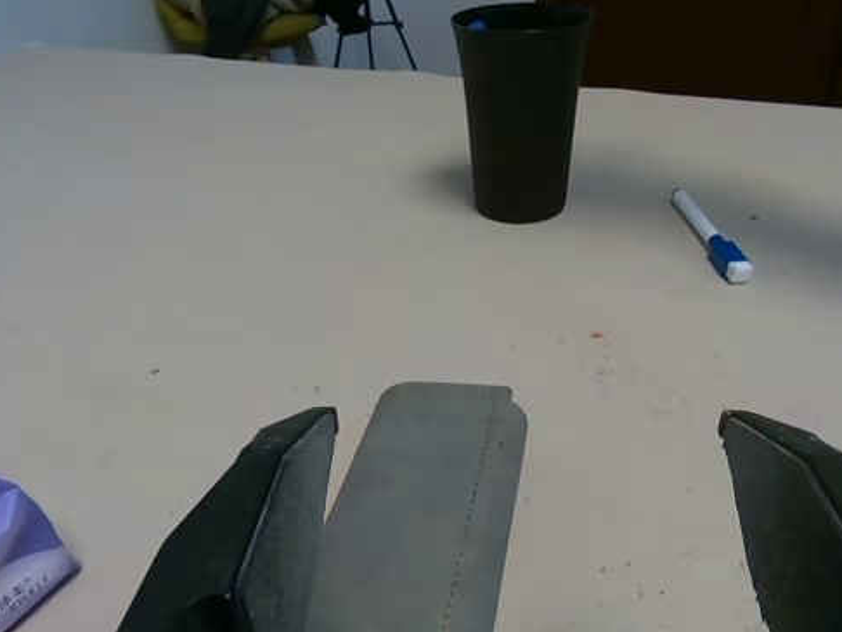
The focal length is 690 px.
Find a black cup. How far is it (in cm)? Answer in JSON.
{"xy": [524, 51], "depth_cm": 36.0}
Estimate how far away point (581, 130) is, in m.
0.565
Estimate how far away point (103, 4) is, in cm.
148.5
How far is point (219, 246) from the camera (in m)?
0.424
